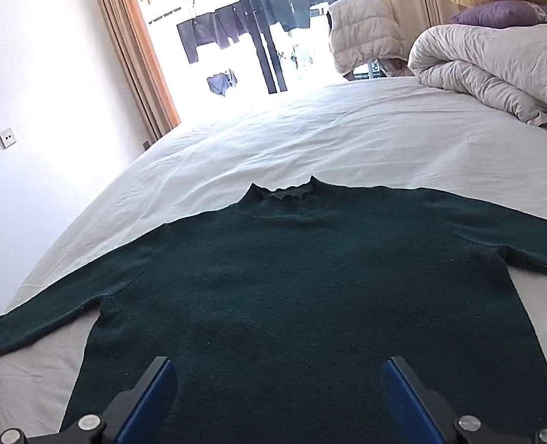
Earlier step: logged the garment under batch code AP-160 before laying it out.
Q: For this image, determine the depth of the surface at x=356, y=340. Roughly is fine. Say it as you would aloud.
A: two hundred forty-two millimetres
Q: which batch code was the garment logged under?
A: AP-160
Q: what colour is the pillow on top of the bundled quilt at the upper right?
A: dark purple
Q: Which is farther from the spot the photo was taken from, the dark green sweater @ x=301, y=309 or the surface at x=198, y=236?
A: the surface at x=198, y=236
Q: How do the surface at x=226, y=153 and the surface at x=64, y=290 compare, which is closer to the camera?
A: the surface at x=64, y=290
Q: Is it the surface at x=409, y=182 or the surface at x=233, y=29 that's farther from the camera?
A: the surface at x=233, y=29
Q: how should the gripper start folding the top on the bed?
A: Pinch one sleeve gently near the cuff, lift it slightly and lay it across the body without dragging the sheet.
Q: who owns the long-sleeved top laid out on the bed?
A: Can't tell who owns it from the photo.
